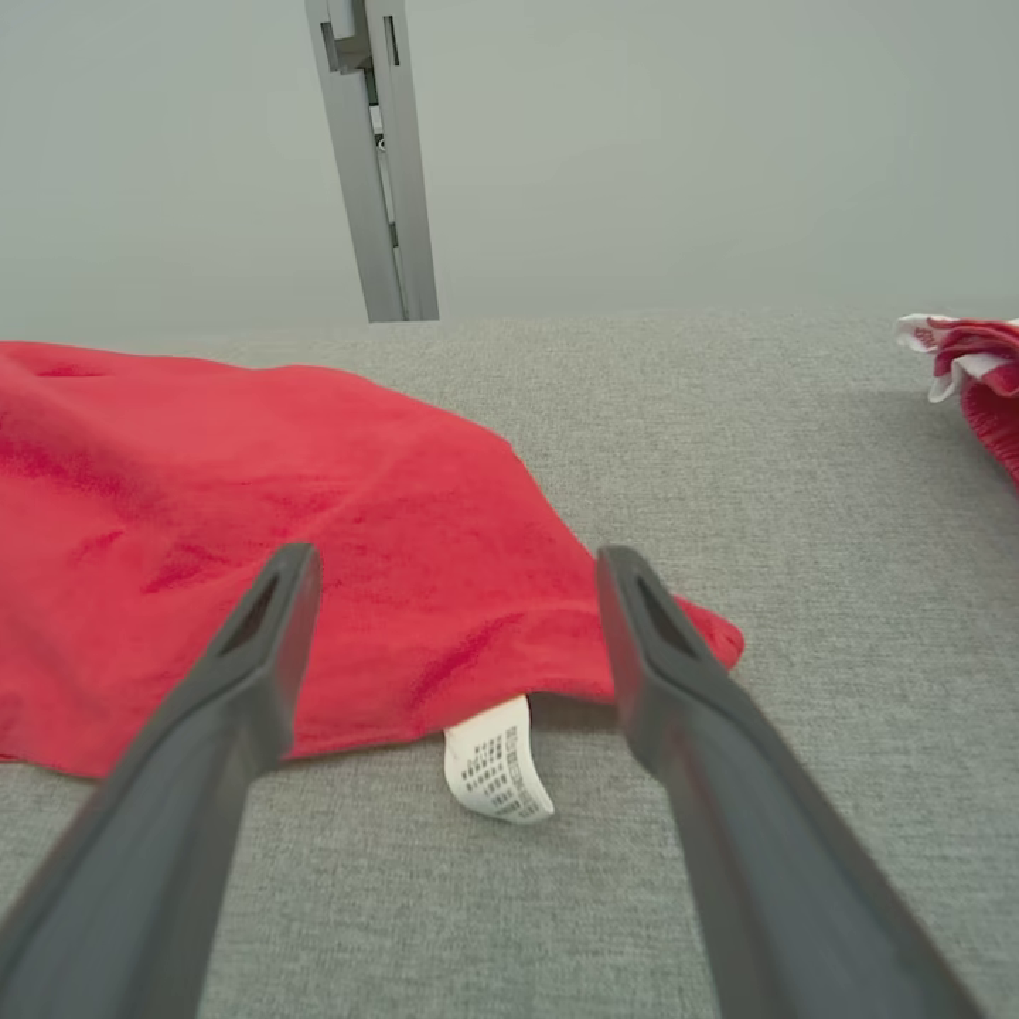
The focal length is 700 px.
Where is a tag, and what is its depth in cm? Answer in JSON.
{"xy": [493, 776], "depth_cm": 15.7}
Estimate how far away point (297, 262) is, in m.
0.69
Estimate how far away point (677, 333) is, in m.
0.35
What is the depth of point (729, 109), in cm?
56.7
